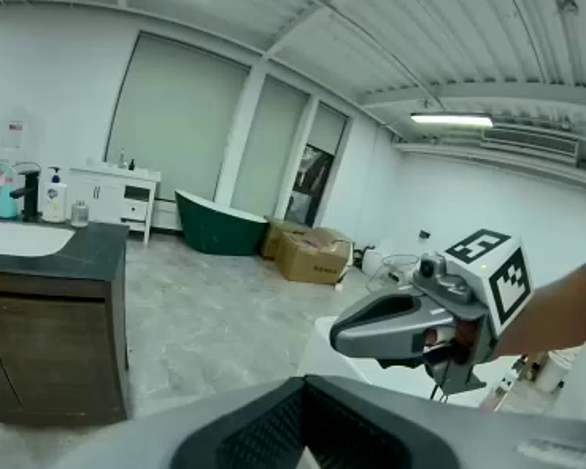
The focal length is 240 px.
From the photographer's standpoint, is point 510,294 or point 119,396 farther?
point 119,396

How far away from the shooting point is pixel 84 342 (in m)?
0.511

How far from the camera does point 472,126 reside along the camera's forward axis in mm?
3062

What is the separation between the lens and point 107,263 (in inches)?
22.48

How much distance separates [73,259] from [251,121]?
11.227 ft

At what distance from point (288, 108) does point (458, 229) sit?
3409 millimetres

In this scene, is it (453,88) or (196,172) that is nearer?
(453,88)

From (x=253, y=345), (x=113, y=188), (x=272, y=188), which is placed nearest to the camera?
(x=253, y=345)

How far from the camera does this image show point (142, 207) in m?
2.532

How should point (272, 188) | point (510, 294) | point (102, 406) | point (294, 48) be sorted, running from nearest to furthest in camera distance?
1. point (510, 294)
2. point (102, 406)
3. point (294, 48)
4. point (272, 188)

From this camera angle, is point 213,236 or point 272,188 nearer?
point 213,236

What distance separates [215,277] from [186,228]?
0.909 metres

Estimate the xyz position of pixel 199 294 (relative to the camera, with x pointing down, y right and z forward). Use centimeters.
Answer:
(52.0, -82.7, 197.7)

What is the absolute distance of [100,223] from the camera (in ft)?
2.759

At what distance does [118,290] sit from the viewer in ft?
2.108

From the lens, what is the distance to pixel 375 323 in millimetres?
198

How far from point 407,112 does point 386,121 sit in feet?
1.809

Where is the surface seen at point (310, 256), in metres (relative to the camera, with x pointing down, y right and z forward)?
(0.272, 0.216, 2.933)

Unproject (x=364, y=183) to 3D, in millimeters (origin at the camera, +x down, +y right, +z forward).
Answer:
(-1011, 1390, 4588)

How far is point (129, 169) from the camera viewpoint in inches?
105.40

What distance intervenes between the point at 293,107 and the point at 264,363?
3.677 m

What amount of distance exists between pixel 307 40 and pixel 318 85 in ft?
3.325

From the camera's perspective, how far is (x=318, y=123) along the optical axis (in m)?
3.966
